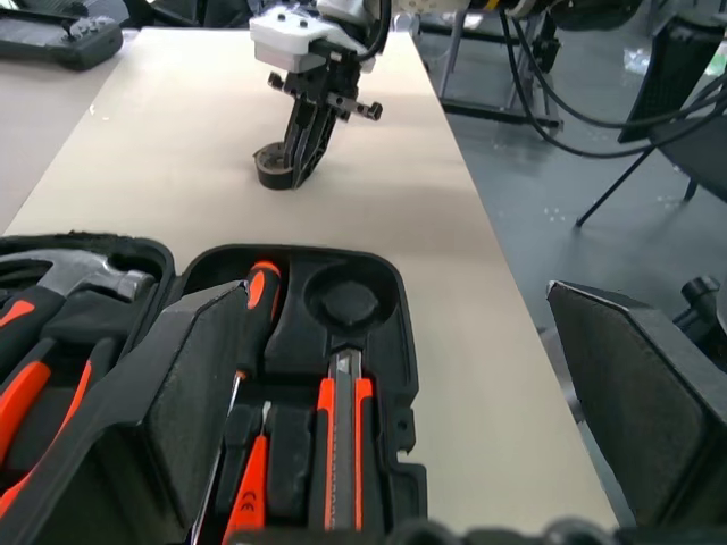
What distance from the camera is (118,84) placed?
51.2 cm

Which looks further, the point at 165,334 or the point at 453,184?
the point at 453,184

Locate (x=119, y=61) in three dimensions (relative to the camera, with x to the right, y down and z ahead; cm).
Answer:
(-30.5, -26.6, 55.3)

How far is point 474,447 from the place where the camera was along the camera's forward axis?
0.814 ft

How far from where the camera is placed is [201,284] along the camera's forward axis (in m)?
0.290

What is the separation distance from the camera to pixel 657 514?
2.64 inches

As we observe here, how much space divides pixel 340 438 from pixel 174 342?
0.167m

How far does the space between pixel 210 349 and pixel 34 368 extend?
0.218 meters

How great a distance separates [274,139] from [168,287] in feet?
0.728

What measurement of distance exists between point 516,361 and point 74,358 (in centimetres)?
26.4

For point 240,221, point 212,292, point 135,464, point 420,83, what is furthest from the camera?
point 420,83

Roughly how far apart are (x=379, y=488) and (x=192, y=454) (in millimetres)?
160

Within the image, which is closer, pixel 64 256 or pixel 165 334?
pixel 165 334

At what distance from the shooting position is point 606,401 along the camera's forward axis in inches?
3.16

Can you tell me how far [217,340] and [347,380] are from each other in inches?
6.68

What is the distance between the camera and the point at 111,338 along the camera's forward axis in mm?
254

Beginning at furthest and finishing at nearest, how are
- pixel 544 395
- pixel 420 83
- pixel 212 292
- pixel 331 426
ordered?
pixel 420 83 → pixel 544 395 → pixel 331 426 → pixel 212 292

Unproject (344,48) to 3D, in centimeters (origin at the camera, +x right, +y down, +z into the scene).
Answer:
(-1.4, -16.4, 32.2)

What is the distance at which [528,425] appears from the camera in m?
0.257

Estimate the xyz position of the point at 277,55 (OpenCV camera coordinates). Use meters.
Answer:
(-0.061, -0.157, 0.318)

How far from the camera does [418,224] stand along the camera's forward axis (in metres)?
0.368

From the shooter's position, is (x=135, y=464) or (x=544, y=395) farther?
(x=544, y=395)

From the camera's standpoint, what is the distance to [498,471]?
0.240 meters
